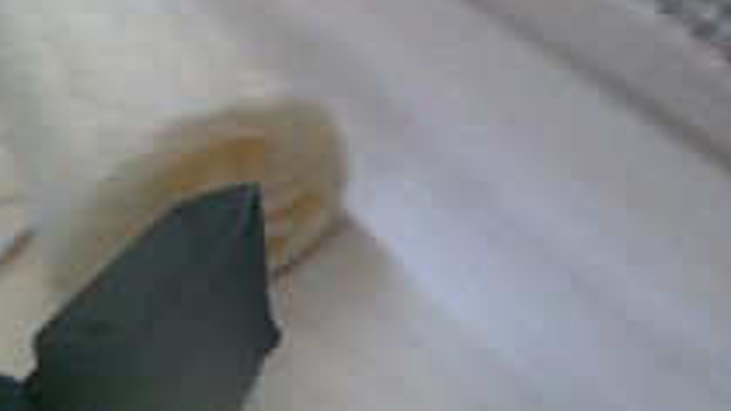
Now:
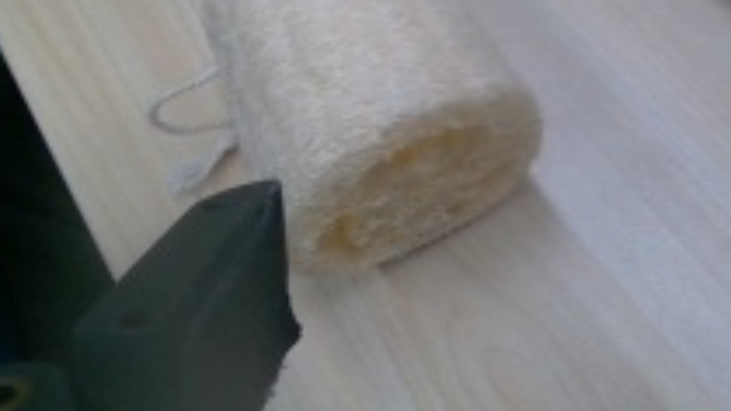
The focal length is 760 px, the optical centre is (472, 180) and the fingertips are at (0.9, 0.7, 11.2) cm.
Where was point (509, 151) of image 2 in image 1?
[312, 174]
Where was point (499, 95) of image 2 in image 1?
[285, 105]
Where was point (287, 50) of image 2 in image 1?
[58, 78]
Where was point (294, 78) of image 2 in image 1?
[65, 103]
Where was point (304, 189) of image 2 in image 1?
[74, 210]
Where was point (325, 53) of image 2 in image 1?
[98, 75]
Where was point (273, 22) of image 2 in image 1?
[45, 56]
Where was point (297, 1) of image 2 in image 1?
[71, 33]
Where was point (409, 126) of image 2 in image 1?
[187, 133]
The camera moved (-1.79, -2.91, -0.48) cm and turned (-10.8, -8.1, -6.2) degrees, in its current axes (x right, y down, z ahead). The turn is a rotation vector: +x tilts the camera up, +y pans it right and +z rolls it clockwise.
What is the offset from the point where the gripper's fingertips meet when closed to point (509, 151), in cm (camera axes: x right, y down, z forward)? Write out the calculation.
In image 1: (312, 174)
Lens distortion: small
With the camera's turn undone = (312, 174) rotated by (10.8, 8.1, 6.2) degrees = (429, 19)
Shift in y = 19 - 151 = -132 px
Pixels from centre = 19 - 180 = -161 px
Depth = (focal length × move down - pixels from centre × move ahead) / shift = (760 × (-2.91) - (-161) × (-0.48)) / (-132) = (-2211.6 - 77.28) / (-132) = -2288.88 / (-132) = 17.3 cm
Right of the camera = (x - centre x) × depth / focal length = (509 - 472) × 17.3 / 760 = 0.8 cm
Down from the camera = (y - centre y) × depth / focal length = (151 - 180) × 17.3 / 760 = -0.7 cm
From the fingertips = (right, down, depth) - fingertips = (0.8, -0.7, 17.3) - (0.9, 0.7, 11.2) = (-0.1, -1.4, 6.1) cm
Is that point where the fingertips would close? no
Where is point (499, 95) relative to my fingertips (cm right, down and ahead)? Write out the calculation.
In image 1: (285, 105)
Lens distortion: small
With the camera's turn undone = (285, 105) rotated by (10.8, 8.1, 6.2) degrees = (408, -55)
Shift in y = -55 - 95 = -150 px
Pixels from centre = -55 - 180 = -235 px
Depth = (focal length × move down - pixels from centre × move ahead) / shift = (760 × (-2.91) - (-235) × (-0.48)) / (-150) = (-2211.6 - 112.8) / (-150) = -2324.4 / (-150) = 15.5 cm
Right of the camera = (x - centre x) × depth / focal length = (499 - 472) × 15.5 / 760 = 0.6 cm
Down from the camera = (y - centre y) × depth / focal length = (95 - 180) × 15.5 / 760 = -1.7 cm
From the fingertips = (right, down, depth) - fingertips = (0.6, -1.7, 15.5) - (0.9, 0.7, 11.2) = (-0.3, -2.4, 4.3) cm
Is that point where the fingertips would close? no
